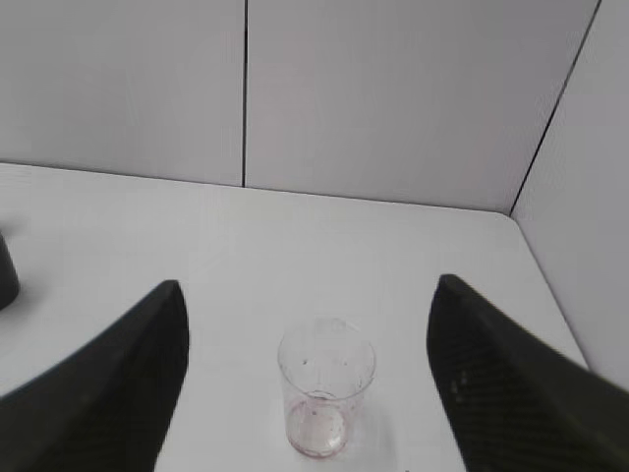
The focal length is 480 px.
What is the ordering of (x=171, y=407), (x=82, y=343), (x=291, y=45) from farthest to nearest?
(x=291, y=45) > (x=82, y=343) > (x=171, y=407)

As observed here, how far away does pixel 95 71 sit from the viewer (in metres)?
0.583

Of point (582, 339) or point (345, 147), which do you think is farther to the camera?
point (345, 147)

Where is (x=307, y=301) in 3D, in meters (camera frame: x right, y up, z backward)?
(-0.010, -0.088, -0.510)

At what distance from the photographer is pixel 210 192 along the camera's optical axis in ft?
2.141

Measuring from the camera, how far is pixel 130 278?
0.513 metres

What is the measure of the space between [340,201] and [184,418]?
14.03 inches

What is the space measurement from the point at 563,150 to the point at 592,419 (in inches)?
22.76

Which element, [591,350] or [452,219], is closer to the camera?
[591,350]

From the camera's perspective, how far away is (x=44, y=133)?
634 millimetres

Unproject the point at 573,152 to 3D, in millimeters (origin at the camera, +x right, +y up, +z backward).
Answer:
(292, 74, -553)

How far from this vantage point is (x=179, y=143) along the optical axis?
25.10 inches

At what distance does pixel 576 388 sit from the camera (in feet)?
0.246

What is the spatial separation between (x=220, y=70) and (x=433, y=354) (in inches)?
20.54

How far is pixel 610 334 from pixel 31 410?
1.681 ft

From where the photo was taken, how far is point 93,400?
0.069m

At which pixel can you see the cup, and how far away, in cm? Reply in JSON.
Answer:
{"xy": [324, 386], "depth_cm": 42.6}

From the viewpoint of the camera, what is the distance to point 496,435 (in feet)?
0.293
